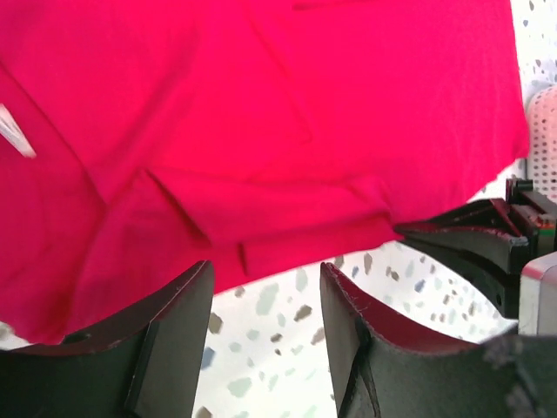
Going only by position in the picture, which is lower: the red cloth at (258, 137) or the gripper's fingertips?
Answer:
the gripper's fingertips
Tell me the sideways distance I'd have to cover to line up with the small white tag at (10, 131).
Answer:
126 mm to the left
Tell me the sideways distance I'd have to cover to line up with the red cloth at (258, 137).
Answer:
10 mm to the left
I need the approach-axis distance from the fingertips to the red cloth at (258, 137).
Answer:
about 130 mm
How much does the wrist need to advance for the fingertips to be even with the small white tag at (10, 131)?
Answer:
about 60 mm
